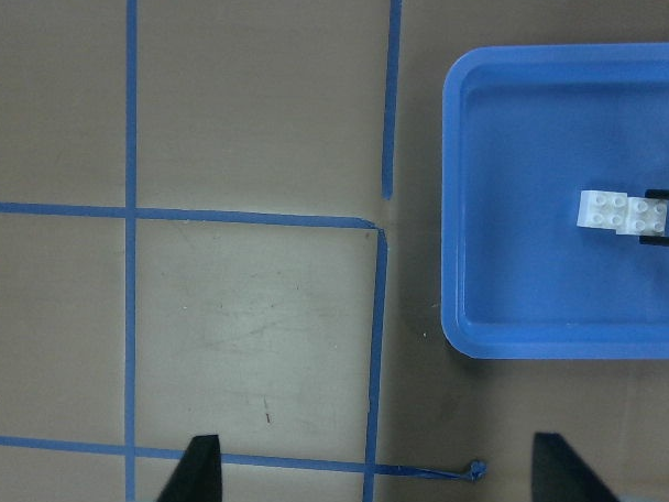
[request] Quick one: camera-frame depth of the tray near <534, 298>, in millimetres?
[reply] 471 mm or so.
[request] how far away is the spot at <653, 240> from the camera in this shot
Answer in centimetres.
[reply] Roughly 44.3 cm from the viewpoint.
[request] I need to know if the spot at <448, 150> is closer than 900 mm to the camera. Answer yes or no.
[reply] Yes
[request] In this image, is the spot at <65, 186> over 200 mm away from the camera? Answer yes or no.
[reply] Yes
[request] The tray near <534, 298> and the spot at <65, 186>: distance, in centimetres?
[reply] 45.6 cm
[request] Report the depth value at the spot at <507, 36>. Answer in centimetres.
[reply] Its depth is about 45.1 cm.
